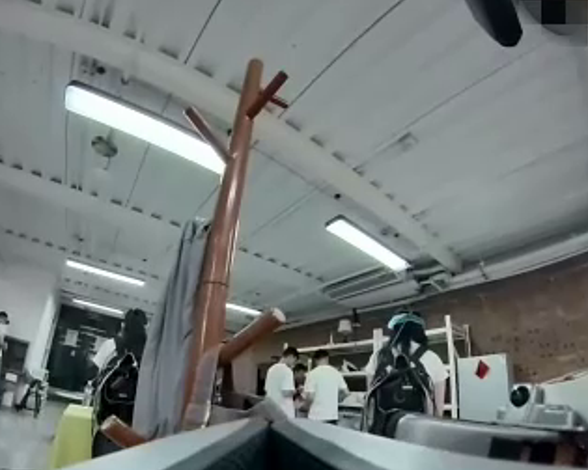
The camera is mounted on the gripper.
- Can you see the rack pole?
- Yes.
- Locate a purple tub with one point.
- Not in the image.
